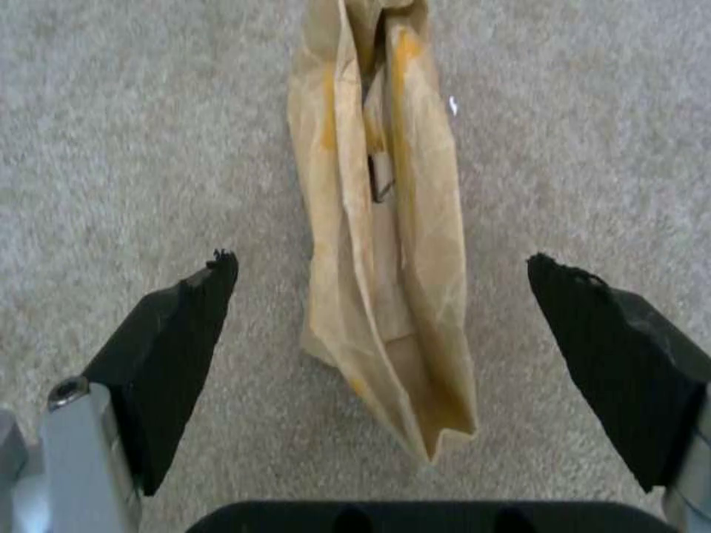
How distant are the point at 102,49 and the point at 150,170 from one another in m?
0.068

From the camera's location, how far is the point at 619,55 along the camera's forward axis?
256 millimetres

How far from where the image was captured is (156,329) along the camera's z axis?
3.15 inches

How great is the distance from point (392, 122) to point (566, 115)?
5.40 inches

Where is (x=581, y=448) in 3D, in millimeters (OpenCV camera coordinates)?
(119, 72, 190)

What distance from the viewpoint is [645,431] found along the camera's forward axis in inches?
3.12

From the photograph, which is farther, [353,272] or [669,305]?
[669,305]

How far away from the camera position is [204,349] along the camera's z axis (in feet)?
0.323

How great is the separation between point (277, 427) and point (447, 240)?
0.106 meters

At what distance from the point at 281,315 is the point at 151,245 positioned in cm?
7.4

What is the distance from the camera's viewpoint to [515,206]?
0.219 m

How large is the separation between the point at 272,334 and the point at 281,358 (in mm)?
11

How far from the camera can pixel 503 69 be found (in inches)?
9.50

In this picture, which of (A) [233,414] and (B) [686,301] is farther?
(B) [686,301]

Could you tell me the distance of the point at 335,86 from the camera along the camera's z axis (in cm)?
17.6

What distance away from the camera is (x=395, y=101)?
174 millimetres

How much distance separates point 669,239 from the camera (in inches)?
8.89

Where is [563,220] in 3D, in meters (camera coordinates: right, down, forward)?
(0.127, -0.021, 0.220)

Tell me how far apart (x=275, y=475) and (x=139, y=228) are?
0.120 metres

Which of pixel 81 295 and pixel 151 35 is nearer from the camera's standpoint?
pixel 81 295

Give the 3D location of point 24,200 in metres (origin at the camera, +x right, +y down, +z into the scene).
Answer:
(-0.173, -0.026, 0.188)
